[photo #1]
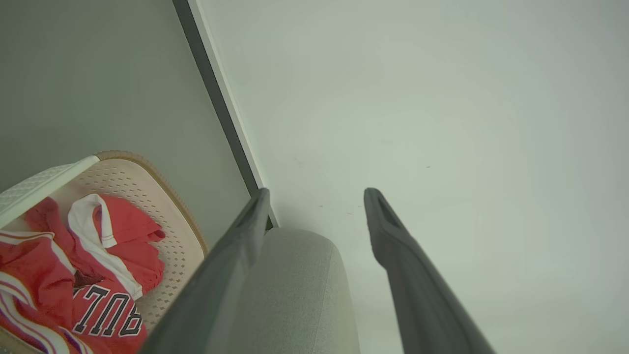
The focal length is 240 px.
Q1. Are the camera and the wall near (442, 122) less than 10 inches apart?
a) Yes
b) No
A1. b)

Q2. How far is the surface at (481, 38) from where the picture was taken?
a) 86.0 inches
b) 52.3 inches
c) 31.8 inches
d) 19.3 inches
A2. d)

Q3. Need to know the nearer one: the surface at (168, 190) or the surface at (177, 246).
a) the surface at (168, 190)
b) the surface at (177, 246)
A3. a)

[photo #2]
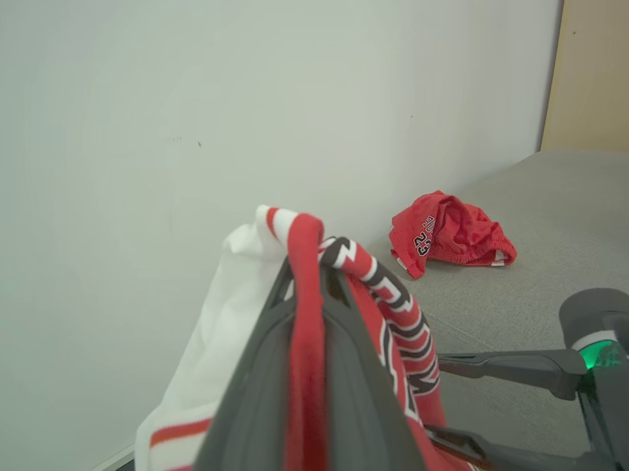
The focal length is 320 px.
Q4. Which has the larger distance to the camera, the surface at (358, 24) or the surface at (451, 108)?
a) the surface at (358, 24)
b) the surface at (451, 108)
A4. b)

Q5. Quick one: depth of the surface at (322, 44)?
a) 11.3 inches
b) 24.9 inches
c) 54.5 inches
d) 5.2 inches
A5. b)

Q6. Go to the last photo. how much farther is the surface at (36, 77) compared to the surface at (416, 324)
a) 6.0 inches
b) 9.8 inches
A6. b)

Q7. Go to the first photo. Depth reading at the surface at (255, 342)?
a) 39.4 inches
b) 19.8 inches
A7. b)

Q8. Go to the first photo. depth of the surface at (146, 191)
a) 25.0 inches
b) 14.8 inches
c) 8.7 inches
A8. b)

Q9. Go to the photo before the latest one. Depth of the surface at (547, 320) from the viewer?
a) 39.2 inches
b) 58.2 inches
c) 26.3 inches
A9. a)

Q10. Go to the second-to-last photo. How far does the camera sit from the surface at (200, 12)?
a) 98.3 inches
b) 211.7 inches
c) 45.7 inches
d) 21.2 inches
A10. d)

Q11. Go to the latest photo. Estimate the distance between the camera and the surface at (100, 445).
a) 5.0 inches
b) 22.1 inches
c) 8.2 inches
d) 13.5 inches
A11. b)

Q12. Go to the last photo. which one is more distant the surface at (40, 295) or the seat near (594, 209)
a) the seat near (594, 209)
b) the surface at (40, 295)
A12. a)

